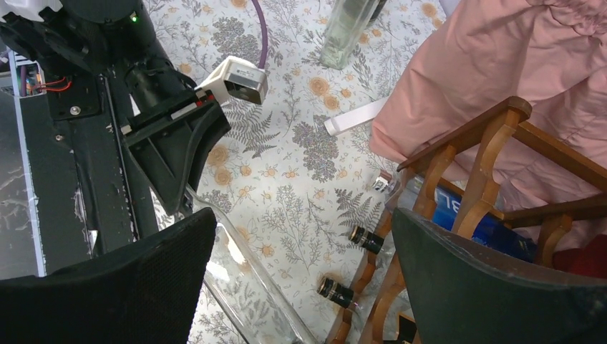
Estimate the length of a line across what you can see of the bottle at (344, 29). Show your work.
Real span ≈ 6.4 cm
Endpoints: (328, 21), (359, 37)
Apparent span = √((359 - 328)² + (37 - 21)²) = 35 px
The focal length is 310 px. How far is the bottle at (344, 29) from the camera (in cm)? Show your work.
Distance = focal length × real span / apparent span = 310 × 6.4 / 35 = 56.7 cm
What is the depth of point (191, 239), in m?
0.117
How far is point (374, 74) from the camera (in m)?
0.640
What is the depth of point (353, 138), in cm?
59.1
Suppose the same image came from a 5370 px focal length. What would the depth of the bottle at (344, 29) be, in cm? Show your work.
Distance = focal length × real span / apparent span = 5370 × 6.4 / 35 = 981.9 cm
